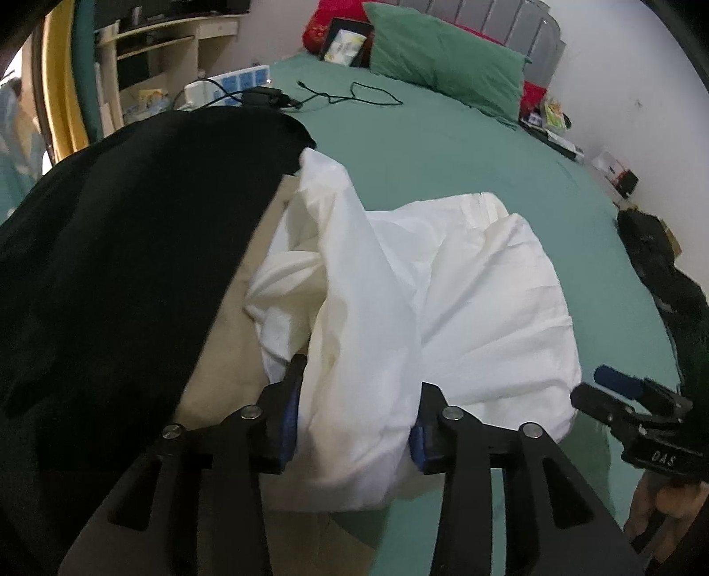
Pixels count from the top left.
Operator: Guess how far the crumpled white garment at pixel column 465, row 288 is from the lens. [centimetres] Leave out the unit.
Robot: 14.9
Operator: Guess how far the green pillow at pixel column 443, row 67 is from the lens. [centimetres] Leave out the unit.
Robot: 72.8
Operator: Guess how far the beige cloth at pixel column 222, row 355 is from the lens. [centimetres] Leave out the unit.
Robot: 9.7
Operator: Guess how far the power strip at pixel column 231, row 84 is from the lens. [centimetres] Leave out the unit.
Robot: 33.4
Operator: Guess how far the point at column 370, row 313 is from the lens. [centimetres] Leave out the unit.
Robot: 8.4
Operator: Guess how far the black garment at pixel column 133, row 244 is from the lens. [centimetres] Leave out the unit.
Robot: 9.0
